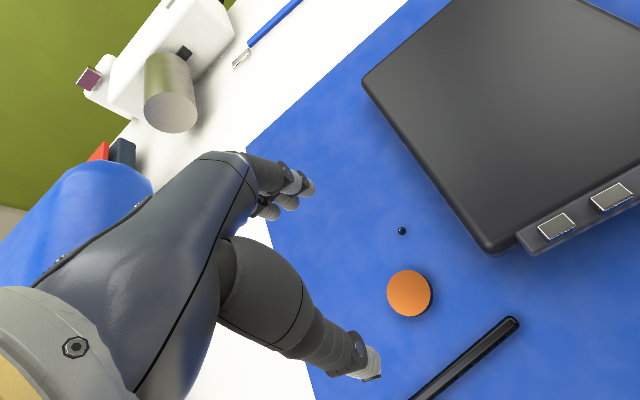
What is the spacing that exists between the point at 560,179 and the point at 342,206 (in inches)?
9.59

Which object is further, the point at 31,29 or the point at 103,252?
the point at 31,29

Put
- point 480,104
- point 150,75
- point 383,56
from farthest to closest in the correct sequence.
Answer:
point 150,75 > point 383,56 > point 480,104

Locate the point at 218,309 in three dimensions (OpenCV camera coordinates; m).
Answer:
(-0.029, 0.032, 0.089)

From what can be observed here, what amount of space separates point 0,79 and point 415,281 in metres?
2.018

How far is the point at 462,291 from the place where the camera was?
0.310 meters

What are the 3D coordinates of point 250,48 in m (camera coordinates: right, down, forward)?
(-0.173, -0.377, 0.760)

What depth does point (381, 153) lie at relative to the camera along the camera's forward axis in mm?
422

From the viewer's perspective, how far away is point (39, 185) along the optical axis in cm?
188.7

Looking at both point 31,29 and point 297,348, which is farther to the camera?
point 31,29

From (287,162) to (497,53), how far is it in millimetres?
329

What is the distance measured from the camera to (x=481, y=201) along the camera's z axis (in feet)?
0.953

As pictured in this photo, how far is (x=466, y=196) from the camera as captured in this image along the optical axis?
30.0 cm

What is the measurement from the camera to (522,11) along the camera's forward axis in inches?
13.00

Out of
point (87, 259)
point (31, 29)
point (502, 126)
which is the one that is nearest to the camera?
point (87, 259)

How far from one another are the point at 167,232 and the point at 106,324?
0.087 ft

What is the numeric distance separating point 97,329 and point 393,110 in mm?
377

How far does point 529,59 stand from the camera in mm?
309

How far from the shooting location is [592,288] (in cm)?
25.6

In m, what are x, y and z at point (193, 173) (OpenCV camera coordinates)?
(-0.047, -0.010, 0.114)

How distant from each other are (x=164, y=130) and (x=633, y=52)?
2.598 ft

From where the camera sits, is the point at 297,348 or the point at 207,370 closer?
the point at 297,348

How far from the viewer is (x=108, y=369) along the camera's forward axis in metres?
0.059
